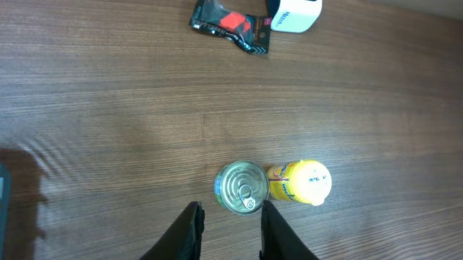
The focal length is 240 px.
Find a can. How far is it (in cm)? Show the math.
Location: (241, 180)
Edges: (241, 161), (241, 214)
Span in the image = 214 - 161 = 53 px
True span ≈ 7.2 cm
Depth = focal length · true span / span in the image = 240 · 7.2 / 53 = 32.6 cm
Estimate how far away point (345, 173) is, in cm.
43.5
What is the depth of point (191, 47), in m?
0.38
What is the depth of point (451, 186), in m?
0.53
